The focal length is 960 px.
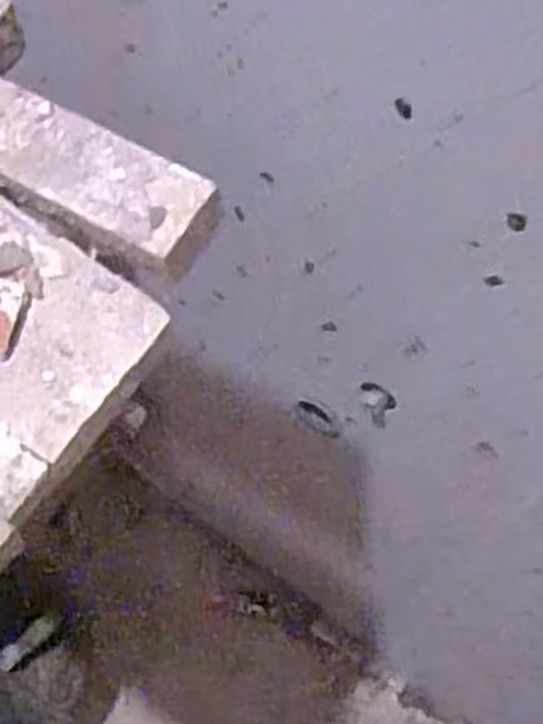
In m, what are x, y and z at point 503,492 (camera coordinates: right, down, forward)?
(0.219, 0.128, 0.972)

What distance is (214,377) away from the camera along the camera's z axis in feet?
3.58

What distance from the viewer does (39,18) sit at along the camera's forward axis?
2.761 feet

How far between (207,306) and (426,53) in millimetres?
381

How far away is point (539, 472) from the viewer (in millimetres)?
906

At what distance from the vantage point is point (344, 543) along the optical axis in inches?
50.06

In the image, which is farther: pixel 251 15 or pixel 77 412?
pixel 251 15

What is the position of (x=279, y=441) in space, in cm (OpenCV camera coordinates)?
(0.8, 9.5, 115.7)

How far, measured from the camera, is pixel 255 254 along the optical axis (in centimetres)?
89.8

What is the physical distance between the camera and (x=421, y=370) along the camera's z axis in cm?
89.4

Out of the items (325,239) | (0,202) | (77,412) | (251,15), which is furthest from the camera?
(325,239)

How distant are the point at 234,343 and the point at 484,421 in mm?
264

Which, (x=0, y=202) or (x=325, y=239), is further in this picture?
(x=325, y=239)

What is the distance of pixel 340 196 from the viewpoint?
2.650 feet

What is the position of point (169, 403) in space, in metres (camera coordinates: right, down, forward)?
(-0.124, 0.051, 1.164)

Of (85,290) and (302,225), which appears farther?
(302,225)

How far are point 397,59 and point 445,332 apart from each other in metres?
0.25

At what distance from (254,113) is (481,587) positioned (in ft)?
2.15

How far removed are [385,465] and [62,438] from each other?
0.59 metres

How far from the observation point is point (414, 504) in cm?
111.5

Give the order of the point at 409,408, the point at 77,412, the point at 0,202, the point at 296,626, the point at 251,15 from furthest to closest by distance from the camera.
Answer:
the point at 296,626
the point at 409,408
the point at 251,15
the point at 0,202
the point at 77,412

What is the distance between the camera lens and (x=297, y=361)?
3.262 ft

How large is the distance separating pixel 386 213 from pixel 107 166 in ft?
0.88
